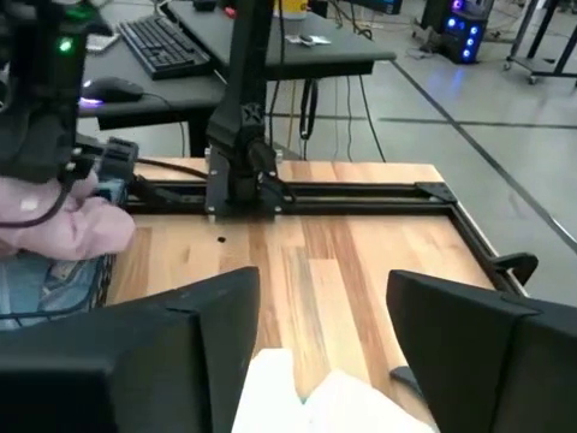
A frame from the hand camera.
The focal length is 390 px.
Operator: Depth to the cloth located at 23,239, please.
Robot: 36 centimeters
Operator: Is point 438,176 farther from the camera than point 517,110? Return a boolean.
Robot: False
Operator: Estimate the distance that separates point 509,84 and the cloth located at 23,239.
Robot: 486 centimeters
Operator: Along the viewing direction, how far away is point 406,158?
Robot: 276 centimeters
